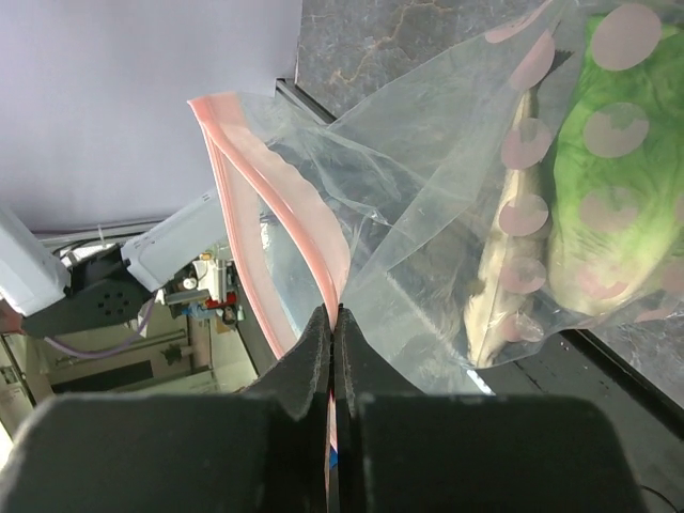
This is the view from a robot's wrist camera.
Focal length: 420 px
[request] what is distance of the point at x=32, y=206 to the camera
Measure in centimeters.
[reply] I'd estimate 73.5 centimeters.
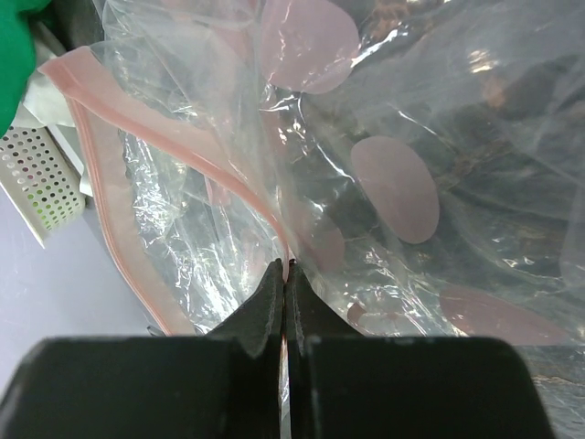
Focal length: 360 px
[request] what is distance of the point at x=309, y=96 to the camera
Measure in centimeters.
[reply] I'd estimate 12.4 centimeters.
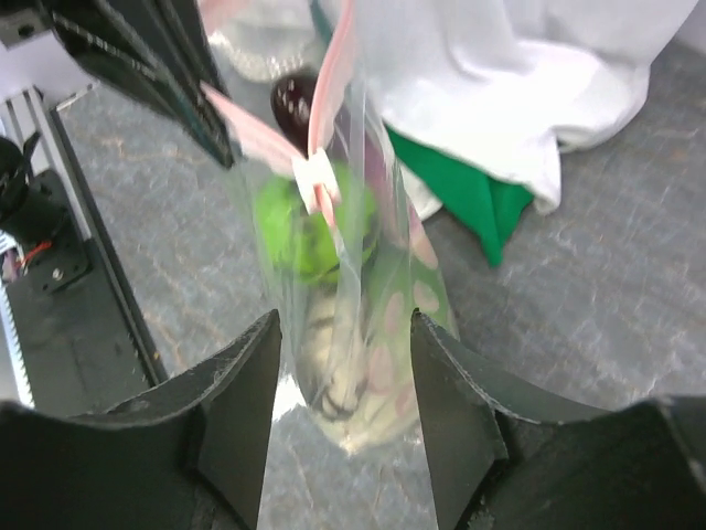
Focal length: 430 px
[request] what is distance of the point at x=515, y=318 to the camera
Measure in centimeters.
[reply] I'd estimate 40.2 centimeters.
